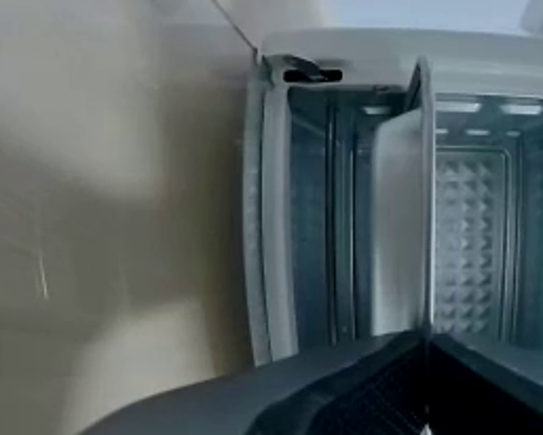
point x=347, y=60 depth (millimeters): 136
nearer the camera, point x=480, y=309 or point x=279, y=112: point x=279, y=112
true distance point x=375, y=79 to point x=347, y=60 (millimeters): 17
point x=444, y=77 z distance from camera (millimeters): 127
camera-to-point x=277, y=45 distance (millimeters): 146
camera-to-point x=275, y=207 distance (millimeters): 160
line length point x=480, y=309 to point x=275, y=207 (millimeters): 312
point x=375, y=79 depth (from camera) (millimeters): 141
